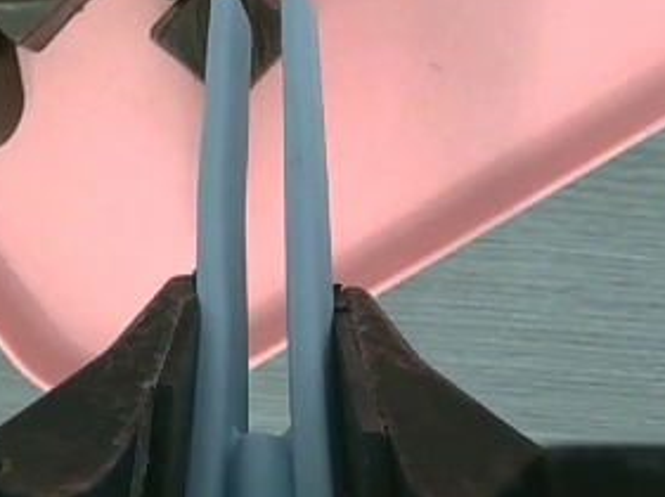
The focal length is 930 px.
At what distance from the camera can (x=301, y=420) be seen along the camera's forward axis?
4.46 inches

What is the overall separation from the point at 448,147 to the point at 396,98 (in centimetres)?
1.8

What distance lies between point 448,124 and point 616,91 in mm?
40

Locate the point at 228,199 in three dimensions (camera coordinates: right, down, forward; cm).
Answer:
(-1.6, -0.7, 13.9)

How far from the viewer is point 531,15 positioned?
0.215 metres

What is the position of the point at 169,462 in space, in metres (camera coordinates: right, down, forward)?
(-0.015, 0.019, 0.085)

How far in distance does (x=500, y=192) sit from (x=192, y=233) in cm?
7.6

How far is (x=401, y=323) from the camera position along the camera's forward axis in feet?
0.792

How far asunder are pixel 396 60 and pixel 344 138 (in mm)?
22

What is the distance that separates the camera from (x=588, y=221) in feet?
0.770

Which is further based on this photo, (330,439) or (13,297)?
(13,297)

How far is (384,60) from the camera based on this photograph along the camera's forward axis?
0.217m

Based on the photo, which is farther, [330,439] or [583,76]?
[583,76]

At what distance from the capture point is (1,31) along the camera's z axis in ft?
0.675

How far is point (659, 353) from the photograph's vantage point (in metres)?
0.248

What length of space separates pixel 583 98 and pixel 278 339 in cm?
9.4

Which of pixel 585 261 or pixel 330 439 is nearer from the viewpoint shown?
pixel 330 439

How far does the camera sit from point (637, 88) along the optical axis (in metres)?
0.221

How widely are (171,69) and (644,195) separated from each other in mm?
120

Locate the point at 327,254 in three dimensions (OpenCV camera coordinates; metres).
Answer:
(-0.001, 0.001, 0.134)

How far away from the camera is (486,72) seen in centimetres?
21.9
